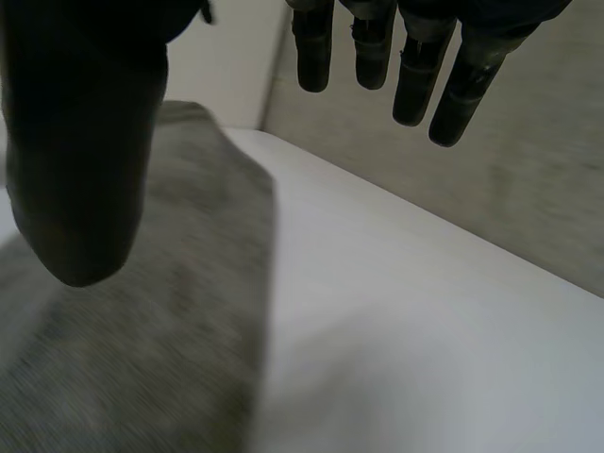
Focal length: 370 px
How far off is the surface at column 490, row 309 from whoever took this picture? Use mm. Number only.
451
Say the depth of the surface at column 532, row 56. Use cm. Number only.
56.8
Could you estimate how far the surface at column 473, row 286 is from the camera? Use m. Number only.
0.490
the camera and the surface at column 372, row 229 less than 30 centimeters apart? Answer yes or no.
no
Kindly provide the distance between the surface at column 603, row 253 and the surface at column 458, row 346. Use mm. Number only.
338
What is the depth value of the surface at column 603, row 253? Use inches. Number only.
21.2
